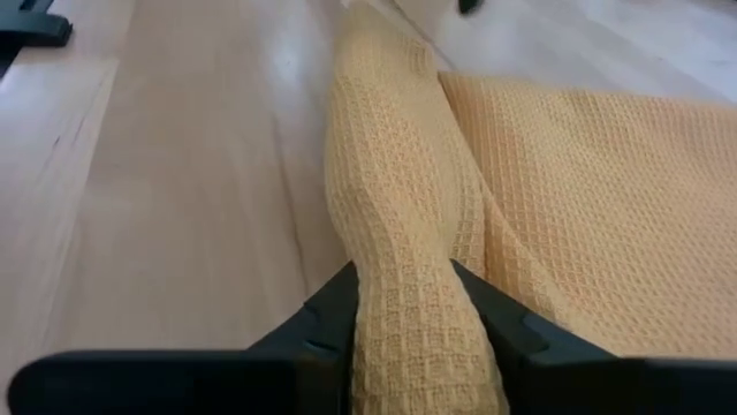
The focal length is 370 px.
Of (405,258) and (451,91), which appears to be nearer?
(405,258)

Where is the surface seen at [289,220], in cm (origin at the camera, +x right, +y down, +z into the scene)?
(-2.8, 0.4, 13.1)

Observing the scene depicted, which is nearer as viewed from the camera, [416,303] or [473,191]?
[416,303]

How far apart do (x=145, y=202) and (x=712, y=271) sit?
0.669 ft

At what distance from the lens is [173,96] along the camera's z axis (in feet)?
0.550

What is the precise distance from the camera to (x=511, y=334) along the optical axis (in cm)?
6.5

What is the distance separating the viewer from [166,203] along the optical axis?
12.8cm

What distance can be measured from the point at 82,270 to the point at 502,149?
157 millimetres

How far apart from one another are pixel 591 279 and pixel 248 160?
0.132 metres

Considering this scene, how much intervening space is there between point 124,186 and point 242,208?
0.043 meters

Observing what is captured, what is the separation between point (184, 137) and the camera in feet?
0.487

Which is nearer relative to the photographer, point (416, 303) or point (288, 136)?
point (416, 303)

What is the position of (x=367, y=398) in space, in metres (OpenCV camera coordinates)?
(0.000, 0.032, 0.064)

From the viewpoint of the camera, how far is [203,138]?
150 mm

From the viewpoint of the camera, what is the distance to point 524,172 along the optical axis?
0.153 meters

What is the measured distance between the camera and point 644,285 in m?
0.128

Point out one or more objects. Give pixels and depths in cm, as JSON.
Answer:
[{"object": "thick roll", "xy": [392, 197], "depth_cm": 9.8}]

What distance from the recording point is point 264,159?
14.9 centimetres
